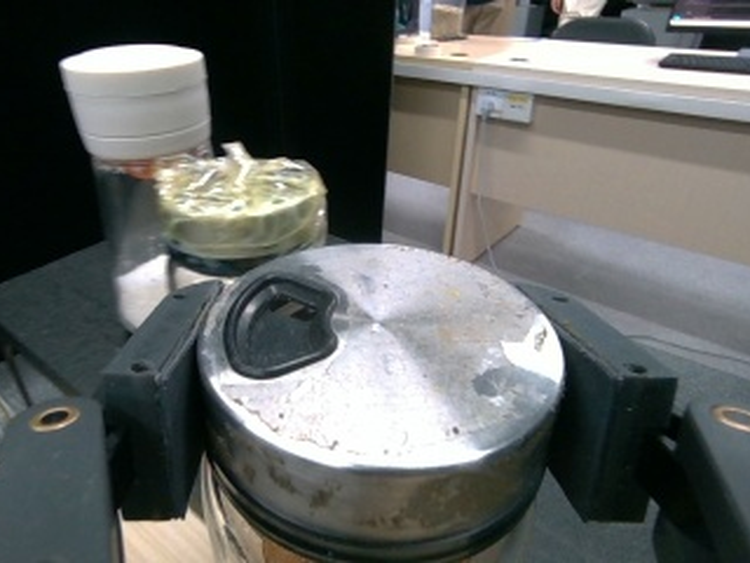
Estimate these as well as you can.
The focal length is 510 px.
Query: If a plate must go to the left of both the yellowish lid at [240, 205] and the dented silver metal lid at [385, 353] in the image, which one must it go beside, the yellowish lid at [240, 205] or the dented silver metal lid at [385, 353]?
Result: the yellowish lid
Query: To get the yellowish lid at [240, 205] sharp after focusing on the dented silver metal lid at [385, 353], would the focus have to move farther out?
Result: yes
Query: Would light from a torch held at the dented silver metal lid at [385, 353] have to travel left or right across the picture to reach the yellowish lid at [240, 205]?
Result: left
